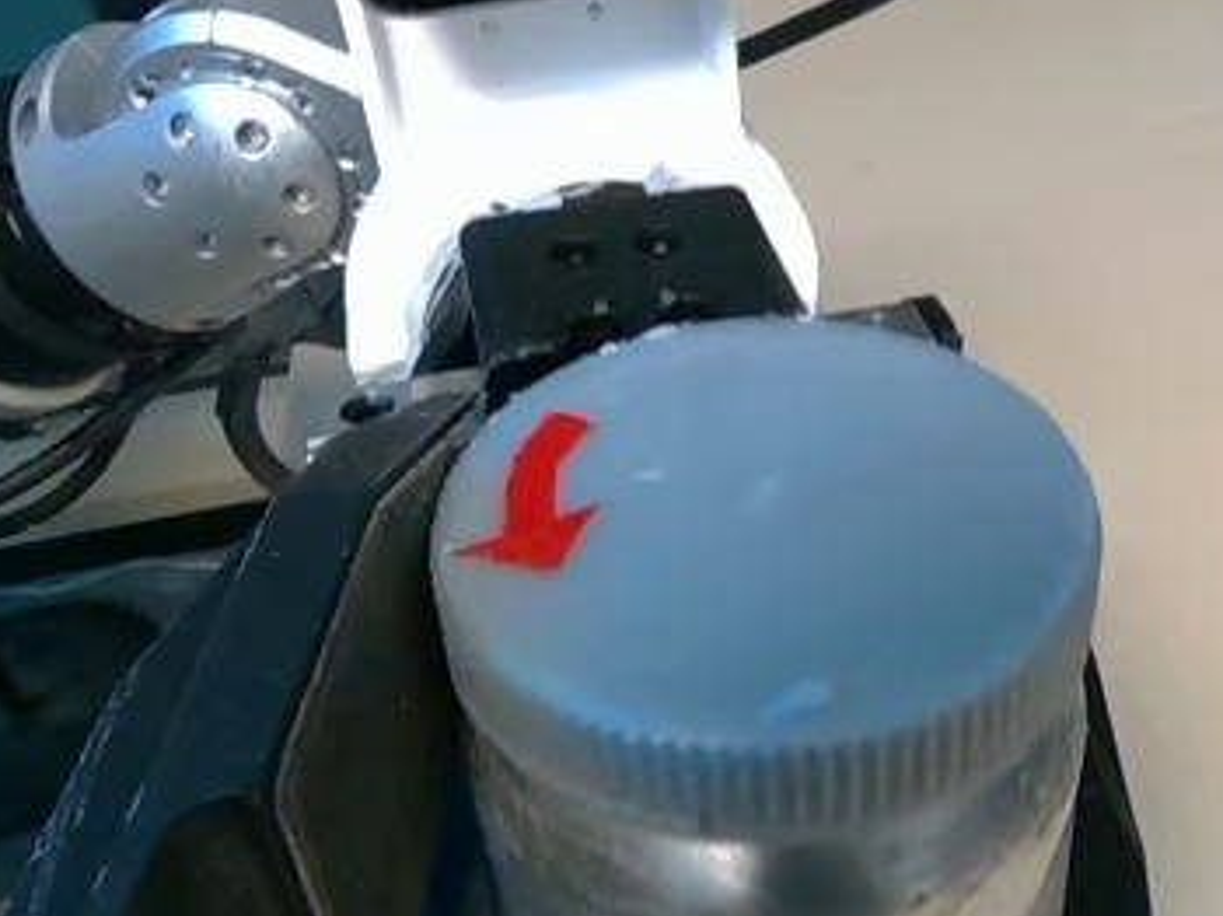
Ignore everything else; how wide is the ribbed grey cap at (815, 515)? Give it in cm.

4.7 cm.

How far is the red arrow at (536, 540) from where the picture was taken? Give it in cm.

10.1 cm.

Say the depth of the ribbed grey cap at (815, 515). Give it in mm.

106 mm.

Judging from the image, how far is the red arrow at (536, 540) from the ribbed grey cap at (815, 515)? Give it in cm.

2.1 cm.

